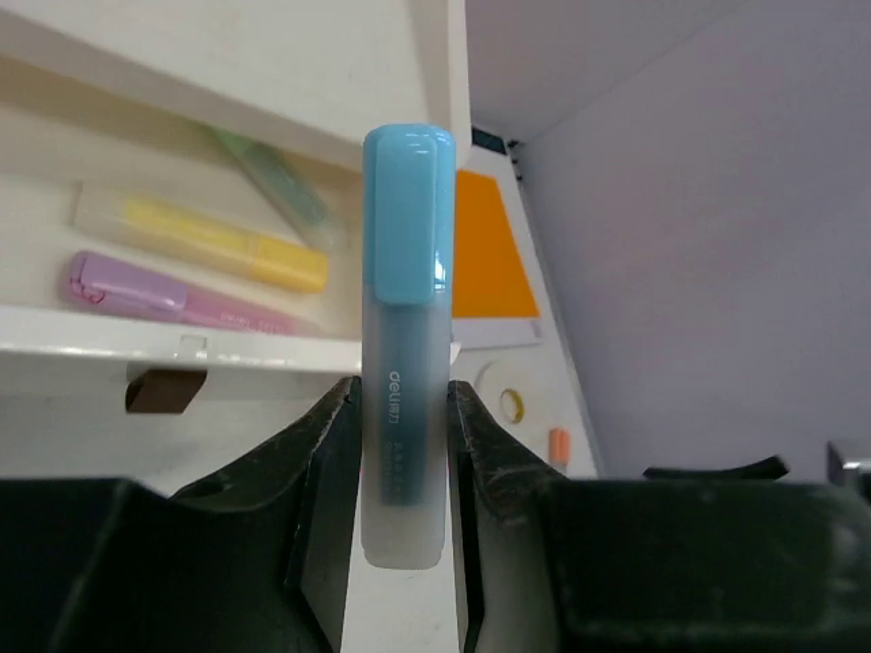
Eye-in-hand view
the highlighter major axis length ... 11 centimeters
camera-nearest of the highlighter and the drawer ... the highlighter
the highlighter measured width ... 2 centimeters
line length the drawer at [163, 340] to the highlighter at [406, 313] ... 10 centimeters
